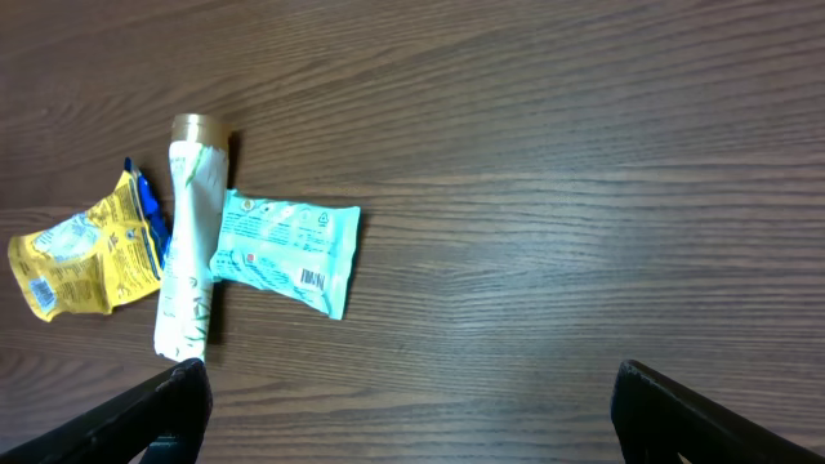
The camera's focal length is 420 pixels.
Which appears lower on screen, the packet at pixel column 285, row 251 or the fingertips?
The fingertips
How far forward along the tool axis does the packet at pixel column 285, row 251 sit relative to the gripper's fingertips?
22.3 cm
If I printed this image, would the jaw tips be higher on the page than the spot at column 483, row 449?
Yes
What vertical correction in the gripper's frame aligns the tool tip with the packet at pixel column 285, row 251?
Down 8.3 cm
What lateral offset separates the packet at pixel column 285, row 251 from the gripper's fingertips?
Left 9.9 cm
